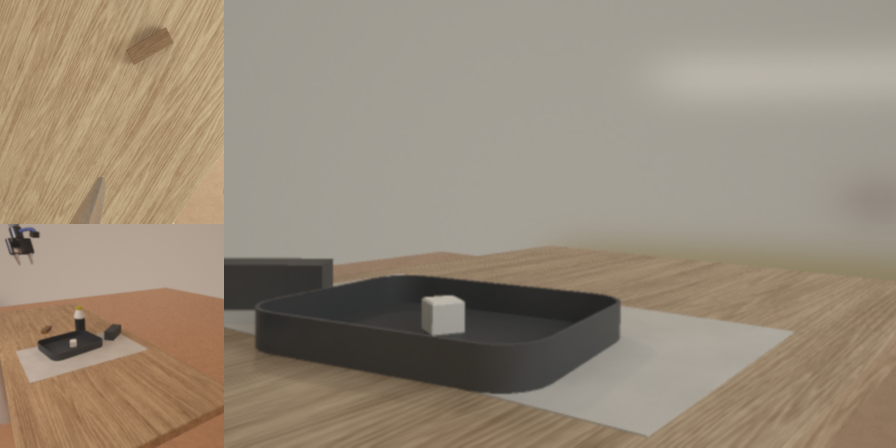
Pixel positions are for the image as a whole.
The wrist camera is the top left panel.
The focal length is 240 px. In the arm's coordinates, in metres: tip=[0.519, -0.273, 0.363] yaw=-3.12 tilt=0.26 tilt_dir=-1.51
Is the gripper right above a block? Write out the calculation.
Block: at (150, 46)
Where the gripper would land: (154, 87)
Gap right in the image ≈ -0.008 m
Gap up in the image ≈ 0.069 m
Image right, in the arm's axes = (cos(yaw), sin(yaw)) = (cos(-3.12), sin(-3.12)) = (-1.000, -0.022)
Image up, in the arm's axes = (-sin(yaw), cos(yaw)) = (0.022, -1.000)
Move = gap right × image right + gap up × image up = -0.008 × (-1.000, -0.022) + 0.069 × (0.022, -1.000) = (0.010, -0.069) m
Target = tip + move = (0.519, -0.273) + (0.010, -0.069) = (0.529, -0.342) m
Distance to move = √(0.010² + (-0.069)²) = 0.070 m
Lined up (within 0.02 m)? 0.070 ≥ 0.02, so no
